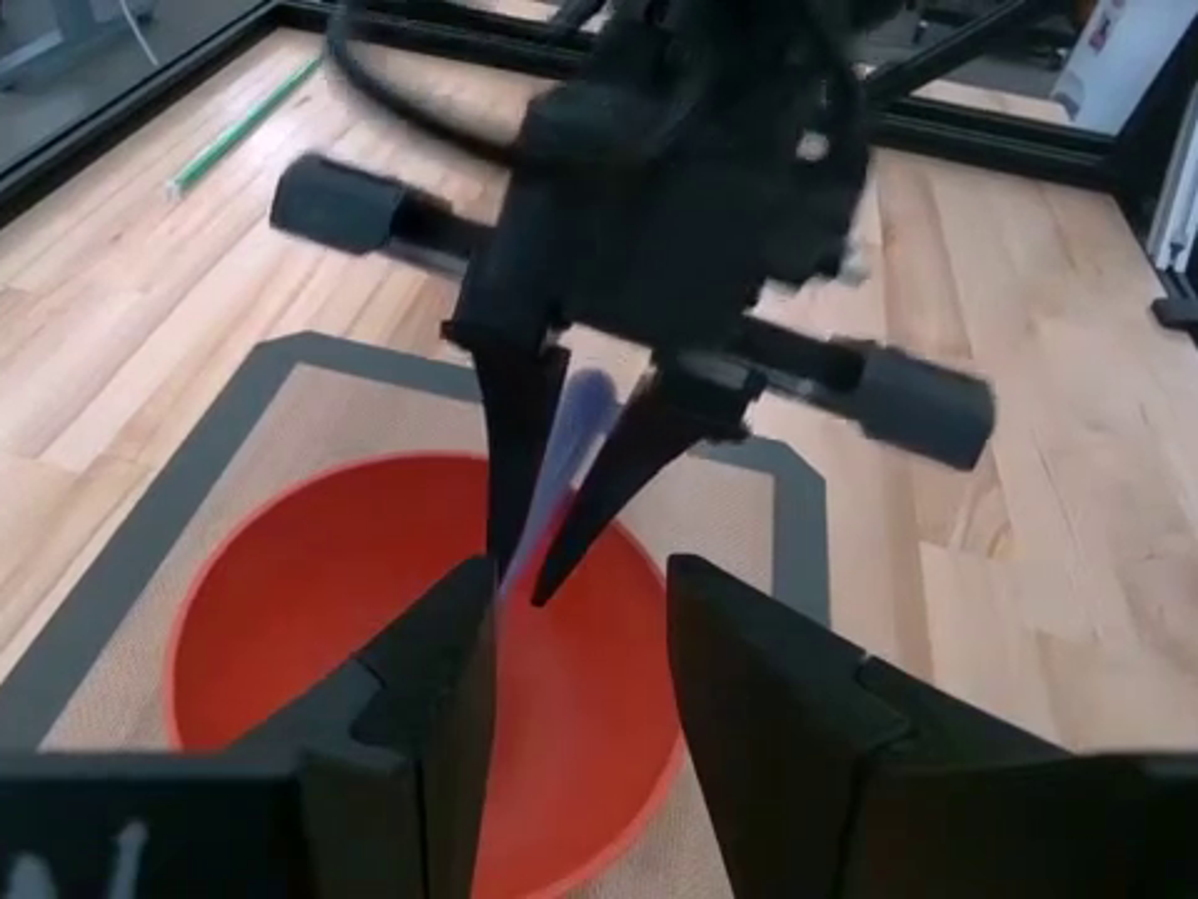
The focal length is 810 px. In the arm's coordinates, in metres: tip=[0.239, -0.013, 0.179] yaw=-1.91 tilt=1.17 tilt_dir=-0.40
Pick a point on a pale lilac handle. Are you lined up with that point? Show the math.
Pale lilac handle: pixel (580, 418)
Spot straight below the gripper: below the image
Error right in the image ≈ 0.021 m
Error up in the image ≈ 0.133 m
Image right, in the arm's axes = (cos(yaw), sin(yaw)) = (cos(-1.91), sin(-1.91)) = (-0.333, -0.943)
Image up, in the arm's axes = (-sin(yaw), cos(yaw)) = (0.943, -0.333)
Move = error right × image right + error up × image up = 0.021 × (-0.333, -0.943) + 0.133 × (0.943, -0.333) = (0.118, -0.064) m
Goal = tip + move = (0.239, -0.013) + (0.118, -0.064) = (0.357, -0.077) m
Distance to move = √(0.118² + (-0.064)²) = 0.134 m
Lined up (within 0.02 m)? 0.134 ≥ 0.02, so no
